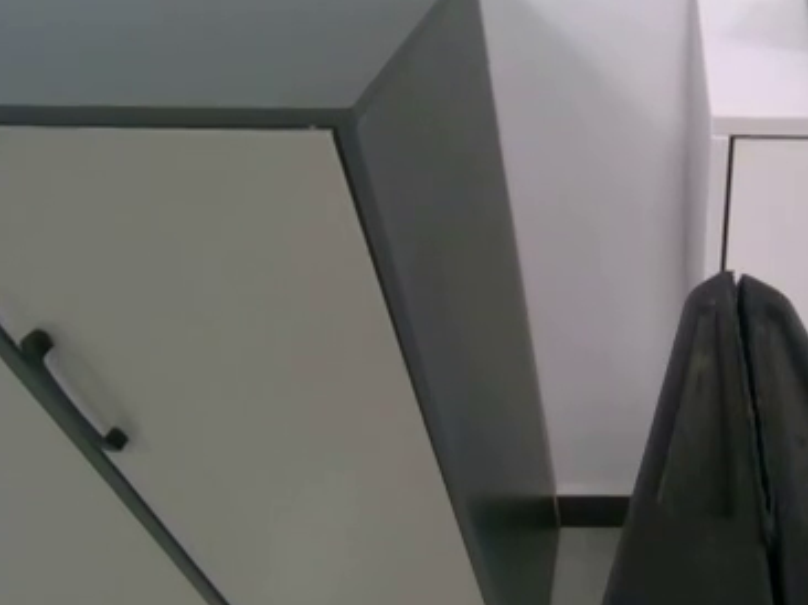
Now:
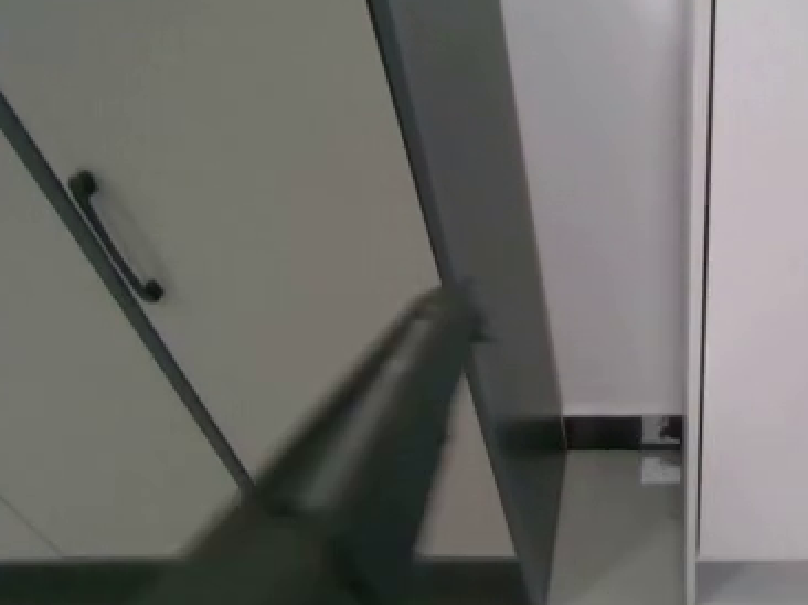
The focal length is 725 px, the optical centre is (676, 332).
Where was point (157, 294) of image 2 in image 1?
[121, 442]
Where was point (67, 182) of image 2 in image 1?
[20, 343]
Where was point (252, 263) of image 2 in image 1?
[224, 416]
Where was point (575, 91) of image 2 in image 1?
[574, 191]
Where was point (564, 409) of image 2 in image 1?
[557, 488]
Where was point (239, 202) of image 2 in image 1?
[209, 361]
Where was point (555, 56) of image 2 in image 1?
[554, 157]
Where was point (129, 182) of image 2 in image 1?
[89, 341]
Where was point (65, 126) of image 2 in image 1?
[17, 289]
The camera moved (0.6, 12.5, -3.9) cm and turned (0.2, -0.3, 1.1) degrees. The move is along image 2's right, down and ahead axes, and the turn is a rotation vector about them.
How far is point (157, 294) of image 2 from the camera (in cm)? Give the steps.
In image 1: (121, 442)
Lens distortion: small
With the camera's turn undone = (121, 442) rotated by (-0.2, 0.3, -1.1) degrees = (129, 455)
Disparity in y = 455 - 294 = 161 px
Pixels from centre = 455 - 332 = 123 px
Depth = (focal length × move down - pixels from centre × move ahead) / disparity = (725 × 12.5 - 123 × (-3.9)) / 161 = (9062.5 - (-479.7)) / 161 = 9542.2 / 161 = 59.3 cm
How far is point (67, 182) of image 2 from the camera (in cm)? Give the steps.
In image 1: (20, 343)
Lens distortion: too large to triangulate
Depth by eye ≈ 52.4 cm
